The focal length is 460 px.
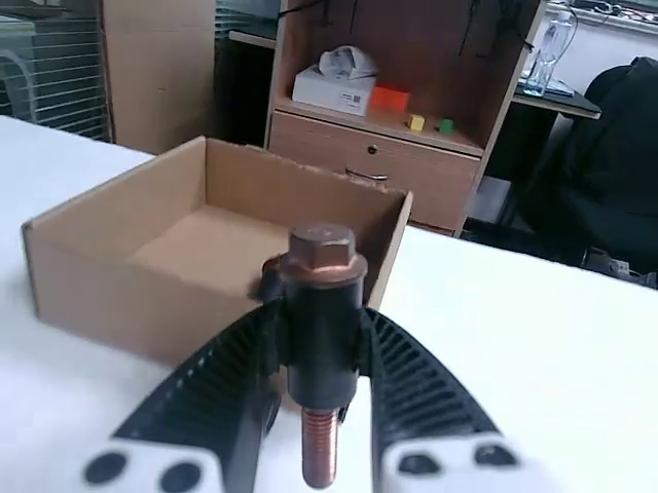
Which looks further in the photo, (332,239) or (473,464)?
(332,239)

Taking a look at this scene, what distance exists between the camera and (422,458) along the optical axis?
0.248 ft

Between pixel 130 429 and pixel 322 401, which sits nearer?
pixel 130 429

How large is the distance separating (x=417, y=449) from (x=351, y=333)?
4.9cm

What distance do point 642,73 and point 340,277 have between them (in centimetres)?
190.7

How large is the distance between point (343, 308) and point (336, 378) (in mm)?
22

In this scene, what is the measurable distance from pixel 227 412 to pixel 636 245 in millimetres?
1809

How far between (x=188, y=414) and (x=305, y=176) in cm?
26.8

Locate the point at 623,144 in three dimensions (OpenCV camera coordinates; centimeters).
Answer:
(100.4, -36.1, 163.4)

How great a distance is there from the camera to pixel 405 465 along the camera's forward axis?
0.243 feet

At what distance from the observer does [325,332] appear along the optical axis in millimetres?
121

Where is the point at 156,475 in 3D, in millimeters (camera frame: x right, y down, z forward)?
(-28, 35, 72)

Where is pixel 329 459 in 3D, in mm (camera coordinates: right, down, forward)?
(-3, 65, 142)

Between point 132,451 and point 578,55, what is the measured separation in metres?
2.36

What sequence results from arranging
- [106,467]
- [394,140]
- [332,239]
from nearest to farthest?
1. [106,467]
2. [332,239]
3. [394,140]

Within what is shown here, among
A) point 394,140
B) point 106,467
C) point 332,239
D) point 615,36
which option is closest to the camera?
point 106,467

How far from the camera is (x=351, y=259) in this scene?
0.12 metres

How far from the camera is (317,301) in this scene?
0.12m

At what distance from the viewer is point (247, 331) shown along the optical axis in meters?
0.12

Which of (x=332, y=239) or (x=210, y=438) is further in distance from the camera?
(x=332, y=239)

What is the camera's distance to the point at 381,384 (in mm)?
98

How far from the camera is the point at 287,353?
0.421 feet

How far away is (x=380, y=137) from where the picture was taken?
1.24 meters
